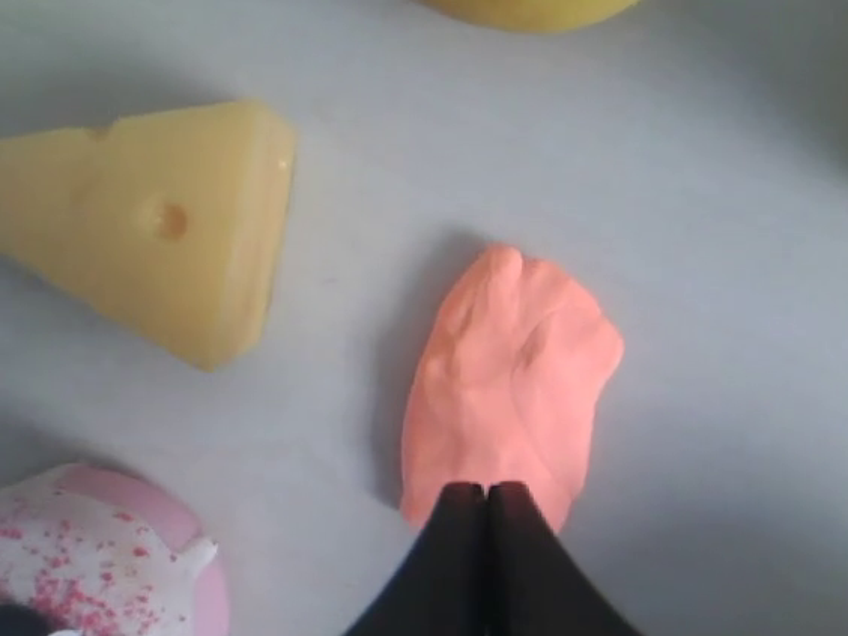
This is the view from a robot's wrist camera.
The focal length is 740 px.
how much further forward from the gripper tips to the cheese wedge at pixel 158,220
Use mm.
Still 48 mm.
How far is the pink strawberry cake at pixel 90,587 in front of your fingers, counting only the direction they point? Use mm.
About 23 mm along the axis.
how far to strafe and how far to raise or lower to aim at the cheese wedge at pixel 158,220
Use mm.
65 mm to the left and 42 mm up in the end effector's frame.
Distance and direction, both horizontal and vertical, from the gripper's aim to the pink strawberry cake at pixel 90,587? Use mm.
It needs 79 mm to the left and 27 mm down.
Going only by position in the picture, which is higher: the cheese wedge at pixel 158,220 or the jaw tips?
In the picture, the cheese wedge at pixel 158,220 appears higher than the jaw tips.
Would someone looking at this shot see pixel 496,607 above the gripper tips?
No.
